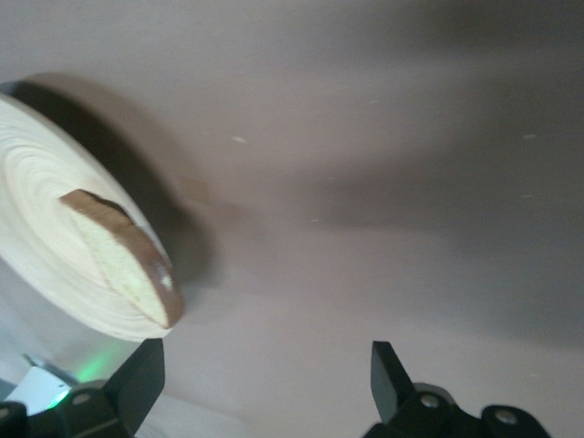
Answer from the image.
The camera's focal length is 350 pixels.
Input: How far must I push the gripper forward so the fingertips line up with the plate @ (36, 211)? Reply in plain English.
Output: Still 233 mm.
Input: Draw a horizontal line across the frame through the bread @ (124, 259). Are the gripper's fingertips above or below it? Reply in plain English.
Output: The gripper's fingertips appear below the bread @ (124, 259) in the frame.
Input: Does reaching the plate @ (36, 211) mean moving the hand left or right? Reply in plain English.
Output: It's left for the plate @ (36, 211).
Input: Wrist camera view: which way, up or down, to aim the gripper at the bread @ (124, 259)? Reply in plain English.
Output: Up in the wrist-cam view.
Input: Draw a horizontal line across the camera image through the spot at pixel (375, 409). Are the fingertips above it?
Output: Yes.
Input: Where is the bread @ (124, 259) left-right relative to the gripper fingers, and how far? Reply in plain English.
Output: It comes to 127 mm to the left.
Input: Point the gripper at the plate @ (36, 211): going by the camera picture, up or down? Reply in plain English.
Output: Go up.
